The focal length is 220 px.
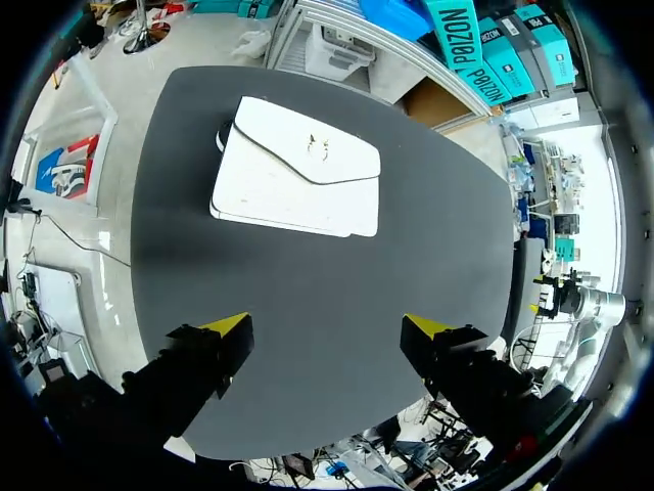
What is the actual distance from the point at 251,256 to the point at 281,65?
117.8 centimetres

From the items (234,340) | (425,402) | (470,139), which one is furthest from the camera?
(470,139)

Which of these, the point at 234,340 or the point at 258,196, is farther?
the point at 258,196

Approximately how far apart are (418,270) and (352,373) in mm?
231

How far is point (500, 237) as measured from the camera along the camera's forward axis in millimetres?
605

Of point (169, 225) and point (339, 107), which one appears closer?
point (169, 225)

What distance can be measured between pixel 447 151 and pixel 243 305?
0.546 meters

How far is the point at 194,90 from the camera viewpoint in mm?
215

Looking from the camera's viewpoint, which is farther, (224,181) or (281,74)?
(281,74)

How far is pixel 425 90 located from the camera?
1.007m

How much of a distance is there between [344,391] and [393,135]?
49.0 centimetres

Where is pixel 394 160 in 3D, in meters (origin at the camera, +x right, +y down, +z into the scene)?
(0.127, -0.155, 0.366)

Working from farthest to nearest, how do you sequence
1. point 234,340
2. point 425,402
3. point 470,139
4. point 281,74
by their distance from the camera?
point 470,139 > point 425,402 > point 281,74 > point 234,340

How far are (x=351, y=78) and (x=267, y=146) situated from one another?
1306mm

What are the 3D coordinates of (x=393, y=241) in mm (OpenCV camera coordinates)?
(117, -3, 363)

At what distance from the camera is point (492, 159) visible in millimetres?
2265

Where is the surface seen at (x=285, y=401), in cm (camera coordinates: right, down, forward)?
(-6.7, 25.8, 28.2)

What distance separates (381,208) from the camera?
1.152 ft

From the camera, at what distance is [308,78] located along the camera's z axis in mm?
291

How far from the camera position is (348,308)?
0.327 metres

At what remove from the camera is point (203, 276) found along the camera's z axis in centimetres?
23.8

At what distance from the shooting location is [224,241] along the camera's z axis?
9.80 inches

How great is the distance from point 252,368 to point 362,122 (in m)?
0.435
